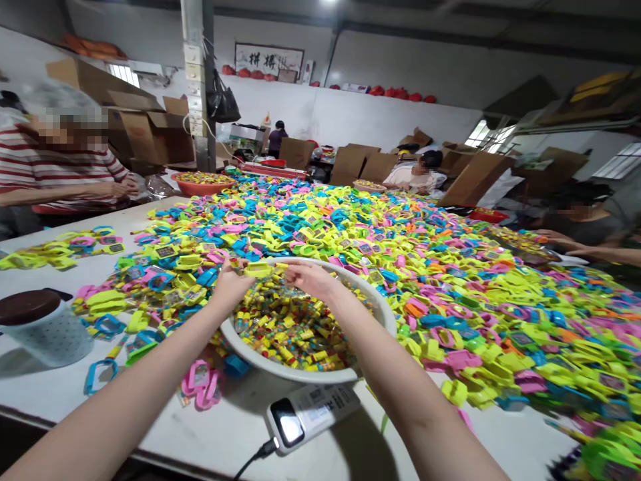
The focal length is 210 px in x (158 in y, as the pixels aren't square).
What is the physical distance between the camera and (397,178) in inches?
92.31

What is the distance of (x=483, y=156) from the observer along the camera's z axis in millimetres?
1684

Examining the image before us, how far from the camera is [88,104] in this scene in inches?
23.67

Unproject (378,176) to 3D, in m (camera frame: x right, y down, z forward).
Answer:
(0.857, -1.298, 3.282)

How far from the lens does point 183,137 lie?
1.761 meters

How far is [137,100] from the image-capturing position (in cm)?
127.9

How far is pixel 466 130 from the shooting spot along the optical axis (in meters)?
5.965

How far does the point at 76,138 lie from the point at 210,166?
0.686 metres

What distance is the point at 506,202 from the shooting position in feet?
13.865

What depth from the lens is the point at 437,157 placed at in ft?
7.062

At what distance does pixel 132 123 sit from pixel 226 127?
3.611ft

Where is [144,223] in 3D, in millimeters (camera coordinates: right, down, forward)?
(-743, -94, 783)

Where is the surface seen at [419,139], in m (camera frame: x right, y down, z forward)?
(1.924, -2.680, 4.370)

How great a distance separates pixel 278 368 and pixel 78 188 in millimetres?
1116

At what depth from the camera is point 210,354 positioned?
383 millimetres

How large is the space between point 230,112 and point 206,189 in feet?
2.075

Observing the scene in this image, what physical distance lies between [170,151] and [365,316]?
2.098 m

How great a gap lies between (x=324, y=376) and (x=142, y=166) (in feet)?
7.615
